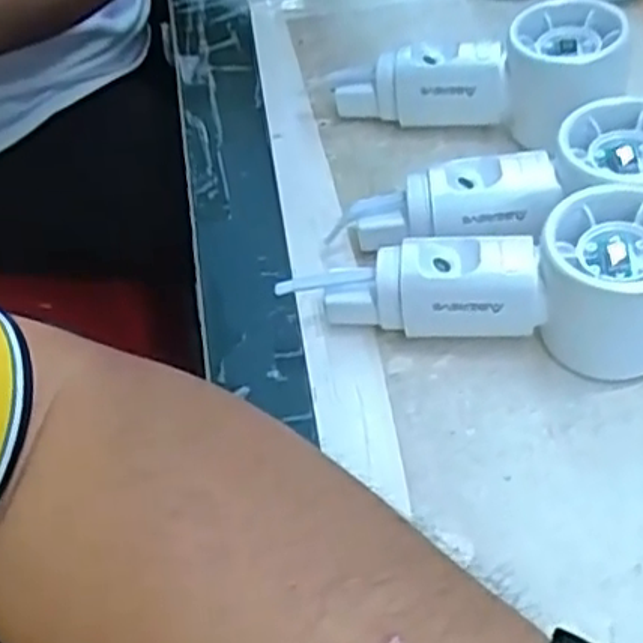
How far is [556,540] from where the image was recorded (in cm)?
31.2

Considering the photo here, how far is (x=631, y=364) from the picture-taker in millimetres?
357

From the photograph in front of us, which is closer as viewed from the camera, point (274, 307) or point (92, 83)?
point (274, 307)

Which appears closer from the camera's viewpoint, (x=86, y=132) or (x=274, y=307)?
(x=274, y=307)

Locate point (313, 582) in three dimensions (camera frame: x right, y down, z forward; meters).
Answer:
(-0.002, 0.070, 0.233)

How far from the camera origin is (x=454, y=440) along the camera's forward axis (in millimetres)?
347

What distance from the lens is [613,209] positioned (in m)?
0.343

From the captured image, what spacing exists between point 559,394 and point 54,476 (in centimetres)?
20.3

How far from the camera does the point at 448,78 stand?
43.9cm

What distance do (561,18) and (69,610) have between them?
14.02 inches

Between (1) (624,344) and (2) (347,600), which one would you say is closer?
(2) (347,600)

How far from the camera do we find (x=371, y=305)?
1.192 feet

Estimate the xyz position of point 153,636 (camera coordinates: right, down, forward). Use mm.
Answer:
(-45, 84, 233)

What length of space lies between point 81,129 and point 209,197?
0.330 metres

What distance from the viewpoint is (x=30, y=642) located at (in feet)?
0.863

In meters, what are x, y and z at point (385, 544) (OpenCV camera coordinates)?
(0.018, 0.062, 0.241)

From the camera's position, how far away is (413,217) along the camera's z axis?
0.388m

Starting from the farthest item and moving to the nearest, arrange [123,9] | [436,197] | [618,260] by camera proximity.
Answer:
[123,9] → [436,197] → [618,260]

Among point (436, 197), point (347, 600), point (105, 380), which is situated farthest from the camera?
point (436, 197)

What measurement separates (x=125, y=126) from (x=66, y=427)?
0.541m

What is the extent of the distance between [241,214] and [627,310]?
0.195m

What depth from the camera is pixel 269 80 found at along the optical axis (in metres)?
0.511

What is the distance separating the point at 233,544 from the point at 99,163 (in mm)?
578
